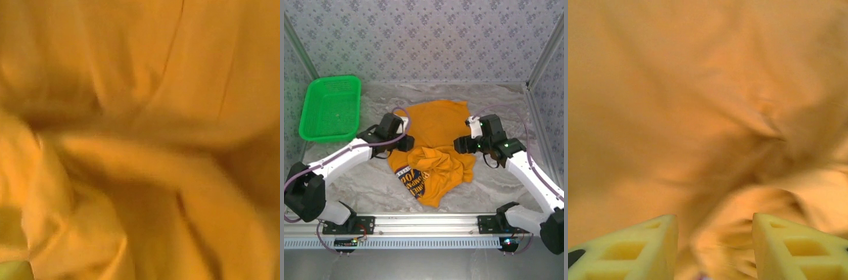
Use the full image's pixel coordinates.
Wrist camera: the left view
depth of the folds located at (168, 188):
23.8 centimeters
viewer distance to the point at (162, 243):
23.8 centimeters
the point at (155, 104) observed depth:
27.2 centimeters
